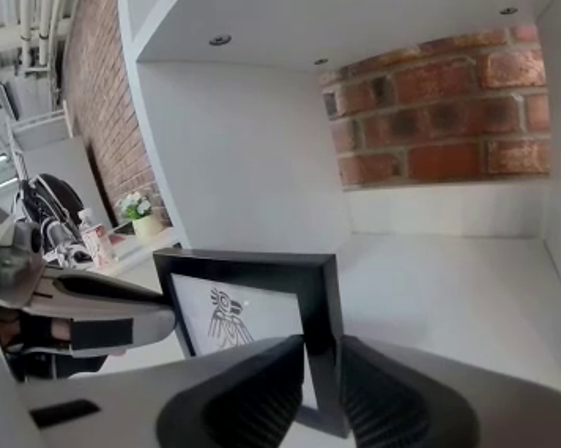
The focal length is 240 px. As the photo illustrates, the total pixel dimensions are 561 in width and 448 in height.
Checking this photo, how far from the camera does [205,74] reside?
17.1 centimetres

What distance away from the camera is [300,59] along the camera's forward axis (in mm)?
208

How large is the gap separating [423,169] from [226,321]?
1.102ft

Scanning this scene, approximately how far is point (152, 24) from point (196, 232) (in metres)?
0.14

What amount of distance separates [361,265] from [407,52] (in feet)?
1.00

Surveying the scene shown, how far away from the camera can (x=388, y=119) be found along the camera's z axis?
12.64 inches

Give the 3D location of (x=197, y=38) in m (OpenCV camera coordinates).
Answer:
(-0.058, -0.118, 0.129)

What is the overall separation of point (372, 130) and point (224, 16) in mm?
298

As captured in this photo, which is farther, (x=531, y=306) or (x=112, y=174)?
(x=112, y=174)

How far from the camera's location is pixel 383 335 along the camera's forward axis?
16.0 centimetres

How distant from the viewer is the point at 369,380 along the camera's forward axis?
3.03 inches

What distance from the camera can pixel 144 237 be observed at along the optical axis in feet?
3.01

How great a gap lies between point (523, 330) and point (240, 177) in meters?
0.25

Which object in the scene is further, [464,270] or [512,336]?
[464,270]

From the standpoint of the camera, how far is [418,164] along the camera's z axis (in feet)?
1.05

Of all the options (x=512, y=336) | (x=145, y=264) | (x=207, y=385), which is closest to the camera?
(x=207, y=385)

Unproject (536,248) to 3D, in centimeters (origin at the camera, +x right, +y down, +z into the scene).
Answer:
(26.3, 2.9, 16.2)

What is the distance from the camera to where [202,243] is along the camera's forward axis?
0.590 feet

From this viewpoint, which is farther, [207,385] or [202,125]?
[202,125]

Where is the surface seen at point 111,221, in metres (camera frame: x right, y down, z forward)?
(-1.427, -0.012, 1.848)

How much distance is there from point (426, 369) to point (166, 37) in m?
0.20

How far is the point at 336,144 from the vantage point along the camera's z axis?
399 mm

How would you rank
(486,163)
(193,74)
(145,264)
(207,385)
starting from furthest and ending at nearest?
(145,264)
(486,163)
(193,74)
(207,385)
